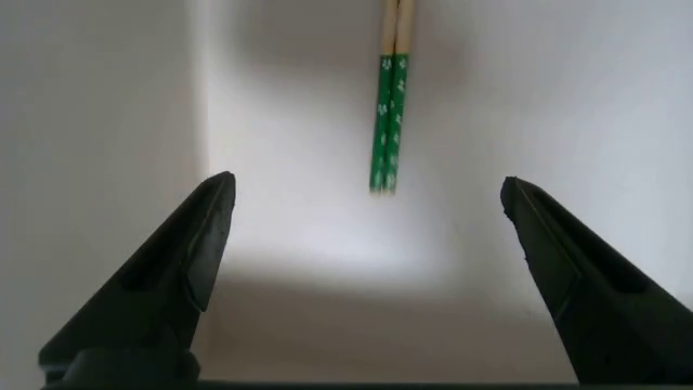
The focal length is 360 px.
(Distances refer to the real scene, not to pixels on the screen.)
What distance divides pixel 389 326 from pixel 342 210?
0.298 ft

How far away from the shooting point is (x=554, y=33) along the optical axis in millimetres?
185

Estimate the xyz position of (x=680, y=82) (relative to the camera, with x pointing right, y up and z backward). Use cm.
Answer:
(17.2, 5.8, -18.0)

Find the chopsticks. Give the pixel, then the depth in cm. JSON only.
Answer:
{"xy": [391, 108], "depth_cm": 20.0}

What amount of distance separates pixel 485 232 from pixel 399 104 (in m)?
0.094

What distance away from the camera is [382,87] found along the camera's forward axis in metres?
0.196

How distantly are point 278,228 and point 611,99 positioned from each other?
0.204 m

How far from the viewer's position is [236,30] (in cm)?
19.8

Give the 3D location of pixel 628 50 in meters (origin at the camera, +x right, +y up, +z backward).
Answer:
(0.146, 0.075, -0.181)

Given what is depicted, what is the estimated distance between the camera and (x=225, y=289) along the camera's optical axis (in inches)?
9.82

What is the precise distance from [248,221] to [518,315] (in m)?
0.188

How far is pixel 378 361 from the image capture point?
25.6 cm

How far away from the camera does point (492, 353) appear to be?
243 mm

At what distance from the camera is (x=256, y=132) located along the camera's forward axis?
21.5cm

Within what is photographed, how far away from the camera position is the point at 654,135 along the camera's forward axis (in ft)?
0.618
